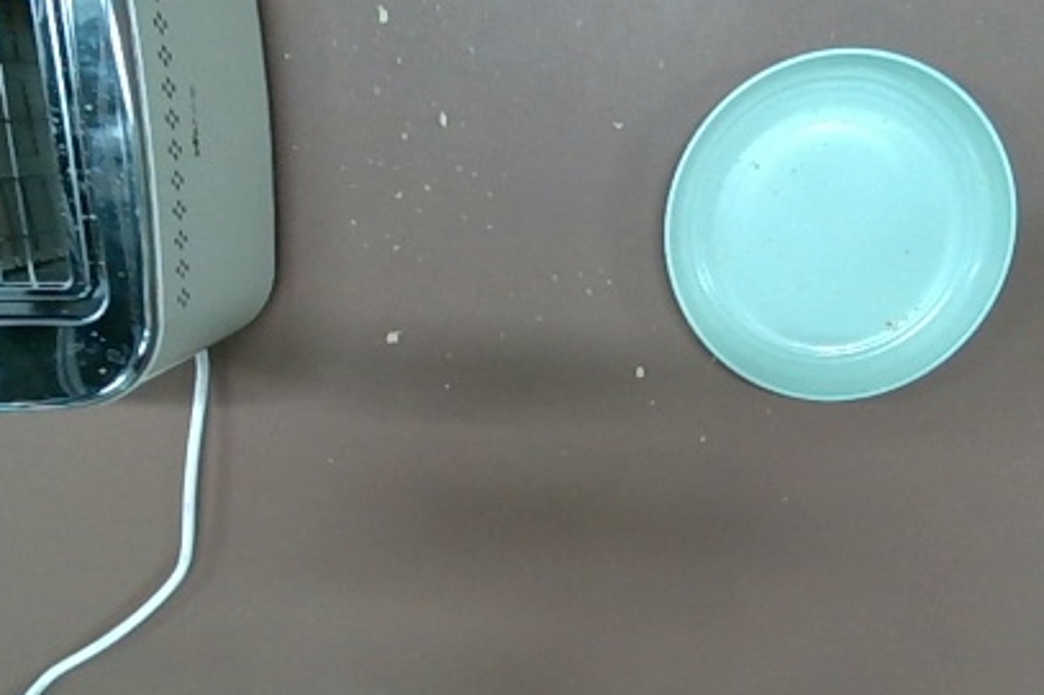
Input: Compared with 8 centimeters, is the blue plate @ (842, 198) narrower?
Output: No.
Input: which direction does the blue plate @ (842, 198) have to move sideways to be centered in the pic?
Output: Left.
